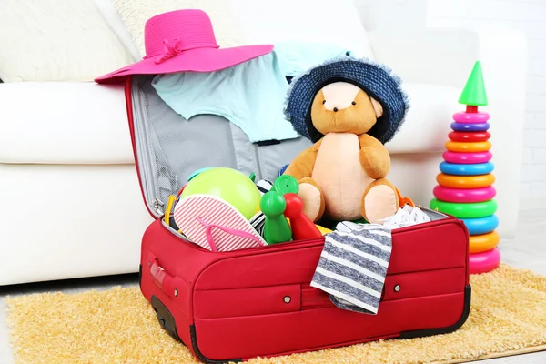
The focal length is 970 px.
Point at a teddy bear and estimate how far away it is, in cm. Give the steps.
Position in the image: (347, 138)
Endpoints: (347, 56), (348, 220)
Apparent span = √((348 - 347)² + (220 - 56)²) = 164 px
Real span ≈ 33.3 cm
Depth = focal length × real span / apparent span = 970 × 33.3 / 164 = 197.0 cm
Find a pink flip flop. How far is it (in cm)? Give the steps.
Position in the image: (215, 224)
Endpoints: (175, 207), (266, 245)
Apparent span = √((266 - 175)² + (245 - 207)²) = 99 px
Real span ≈ 18.8 cm
Depth = focal length × real span / apparent span = 970 × 18.8 / 99 = 184.2 cm
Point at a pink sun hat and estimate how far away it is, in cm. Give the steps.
Position in the image: (184, 47)
Endpoints: (95, 80), (271, 45)
Apparent span = √((271 - 95)² + (80 - 45)²) = 179 px
Real span ≈ 42.0 cm
Depth = focal length × real span / apparent span = 970 × 42.0 / 179 = 227.6 cm
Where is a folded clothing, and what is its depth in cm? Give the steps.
Position in the image: (234, 96)
Endpoints: (152, 83), (283, 105)
Apparent span = √((283 - 152)² + (105 - 83)²) = 133 px
Real span ≈ 31.3 cm
Depth = focal length × real span / apparent span = 970 × 31.3 / 133 = 228.3 cm
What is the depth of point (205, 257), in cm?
177.9
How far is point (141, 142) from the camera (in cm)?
218.6
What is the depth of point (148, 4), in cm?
269.2
